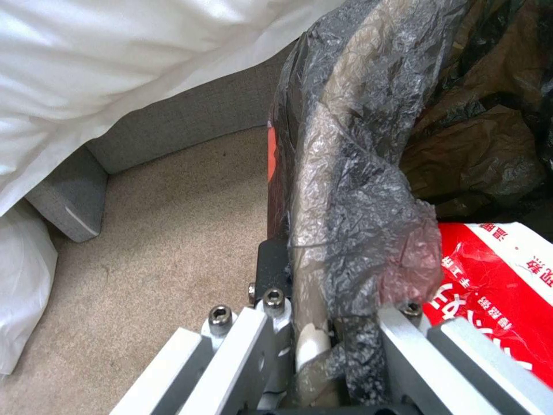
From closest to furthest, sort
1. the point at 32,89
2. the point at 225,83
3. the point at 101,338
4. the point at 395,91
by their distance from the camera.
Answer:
the point at 395,91
the point at 32,89
the point at 101,338
the point at 225,83

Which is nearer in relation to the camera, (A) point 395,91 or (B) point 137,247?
(A) point 395,91

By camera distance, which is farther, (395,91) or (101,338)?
(101,338)

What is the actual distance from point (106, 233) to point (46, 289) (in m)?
0.114

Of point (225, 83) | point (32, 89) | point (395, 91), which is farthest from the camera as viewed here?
point (225, 83)

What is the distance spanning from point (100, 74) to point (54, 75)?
4.8 centimetres

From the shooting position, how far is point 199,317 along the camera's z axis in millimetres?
419

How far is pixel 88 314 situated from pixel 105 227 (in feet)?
0.438

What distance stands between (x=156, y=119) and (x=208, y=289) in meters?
0.281

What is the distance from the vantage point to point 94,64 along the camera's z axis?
1.052 ft

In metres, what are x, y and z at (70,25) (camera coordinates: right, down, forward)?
(-0.214, -0.141, 0.288)

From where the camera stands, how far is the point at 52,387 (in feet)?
1.372

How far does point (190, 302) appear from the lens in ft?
1.423

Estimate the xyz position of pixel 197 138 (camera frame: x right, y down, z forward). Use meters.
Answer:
(-0.166, -0.108, 0.586)

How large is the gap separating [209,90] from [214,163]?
0.104 metres

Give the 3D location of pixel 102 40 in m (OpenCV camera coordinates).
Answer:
(-0.191, -0.136, 0.304)

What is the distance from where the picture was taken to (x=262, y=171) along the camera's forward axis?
20.74 inches

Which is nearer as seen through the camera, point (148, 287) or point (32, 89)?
point (32, 89)

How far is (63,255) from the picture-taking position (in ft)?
1.760

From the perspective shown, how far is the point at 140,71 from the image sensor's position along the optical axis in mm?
342

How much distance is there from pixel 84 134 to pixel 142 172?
188 mm

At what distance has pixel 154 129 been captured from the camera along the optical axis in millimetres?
562

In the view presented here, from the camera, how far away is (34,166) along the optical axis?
1.320 ft
